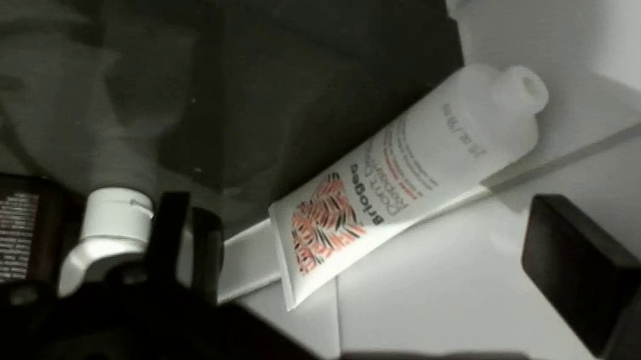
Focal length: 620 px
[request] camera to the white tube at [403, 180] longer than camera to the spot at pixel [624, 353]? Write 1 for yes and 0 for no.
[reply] 1
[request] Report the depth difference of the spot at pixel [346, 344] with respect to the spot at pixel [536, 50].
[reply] Approximately 34 mm
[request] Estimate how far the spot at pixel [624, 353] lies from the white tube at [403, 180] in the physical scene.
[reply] Approximately 102 mm
